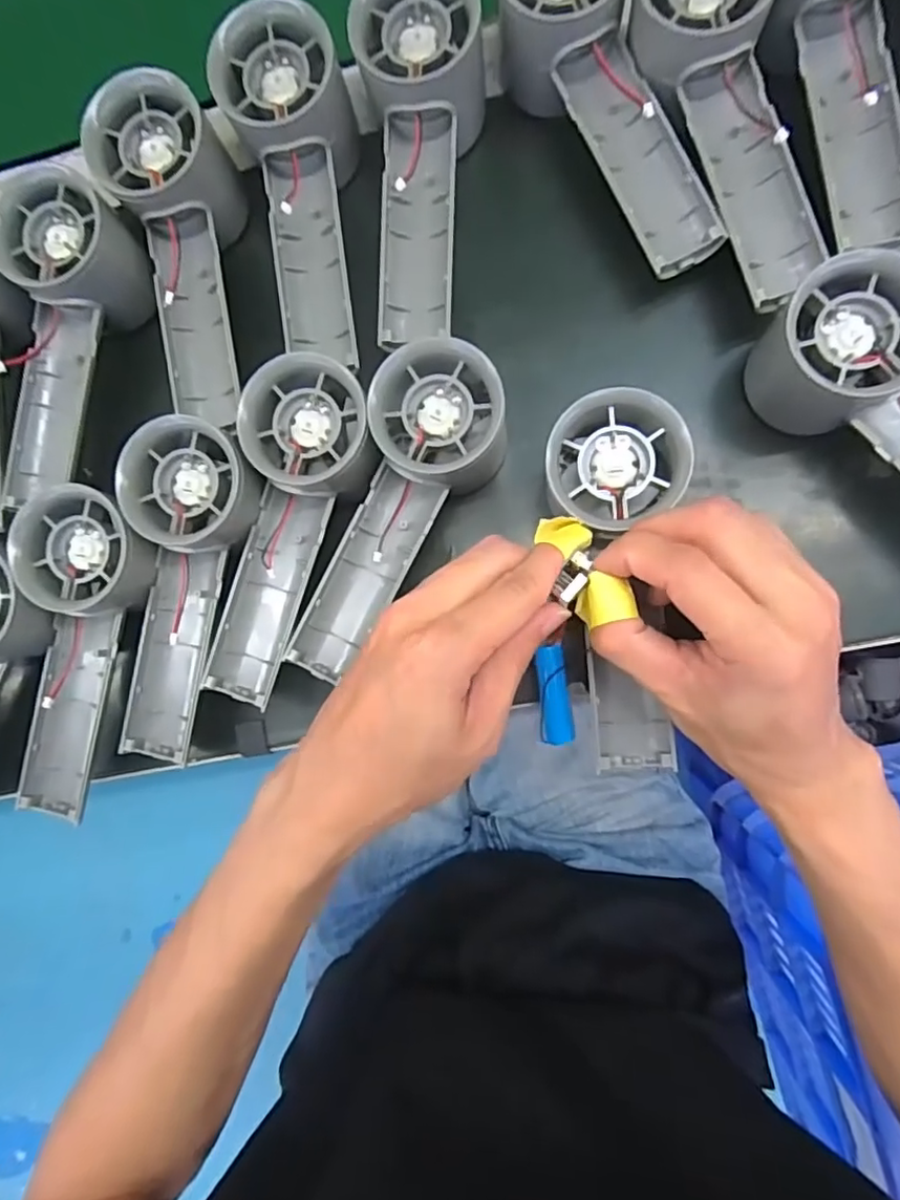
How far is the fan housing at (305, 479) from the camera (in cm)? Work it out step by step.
Edges: (307, 352), (262, 710)
True size ≈ 16.4 cm
Size in pixels = √((307 − 262)² + (710 − 352)²) = 361 px
Focal length ≈ 620 px
Distance = focal length × true size ÷ size in pixels = 620 × 16.4 ÷ 361 = 28.2 cm
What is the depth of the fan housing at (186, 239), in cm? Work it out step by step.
Edges: (108, 80), (231, 430)
True size ≈ 18.4 cm
Size in pixels = √((231 − 108)² + (430 − 80)²) = 371 px
Distance = focal length × true size ÷ size in pixels = 620 × 18.4 ÷ 371 = 30.7 cm
